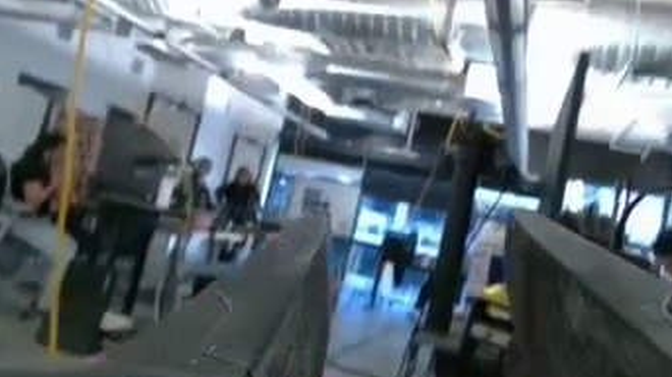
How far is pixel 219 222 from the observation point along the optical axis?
16.864 ft

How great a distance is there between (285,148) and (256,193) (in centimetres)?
43.6

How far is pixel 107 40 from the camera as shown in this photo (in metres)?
5.294

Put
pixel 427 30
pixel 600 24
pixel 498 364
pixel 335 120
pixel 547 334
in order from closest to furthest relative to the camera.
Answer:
pixel 547 334
pixel 498 364
pixel 600 24
pixel 427 30
pixel 335 120

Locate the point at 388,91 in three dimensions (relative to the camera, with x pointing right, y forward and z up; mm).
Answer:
(439, 5238, 814)

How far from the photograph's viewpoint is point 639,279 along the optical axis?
0.251 ft

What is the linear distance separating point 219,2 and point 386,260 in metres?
2.376

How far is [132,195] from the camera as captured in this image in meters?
4.376

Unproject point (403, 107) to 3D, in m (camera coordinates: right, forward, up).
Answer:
(0.567, 5.217, 0.681)

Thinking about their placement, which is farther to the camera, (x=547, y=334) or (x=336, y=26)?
(x=336, y=26)

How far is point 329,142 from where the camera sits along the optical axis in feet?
17.111

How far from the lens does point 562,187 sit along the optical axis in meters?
1.188

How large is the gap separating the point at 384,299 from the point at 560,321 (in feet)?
16.444

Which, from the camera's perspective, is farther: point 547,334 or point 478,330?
point 478,330

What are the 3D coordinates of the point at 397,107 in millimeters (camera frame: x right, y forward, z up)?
(518, 5221, 681)

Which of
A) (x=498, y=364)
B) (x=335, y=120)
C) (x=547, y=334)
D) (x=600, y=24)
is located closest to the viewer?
(x=547, y=334)

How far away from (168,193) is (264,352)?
4544mm

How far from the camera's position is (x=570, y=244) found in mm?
88

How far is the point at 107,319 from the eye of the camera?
423.9 centimetres

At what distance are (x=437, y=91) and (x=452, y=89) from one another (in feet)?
0.428

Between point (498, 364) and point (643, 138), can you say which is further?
point (643, 138)

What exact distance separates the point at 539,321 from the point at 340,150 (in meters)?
5.128

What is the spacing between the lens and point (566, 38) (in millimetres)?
3764
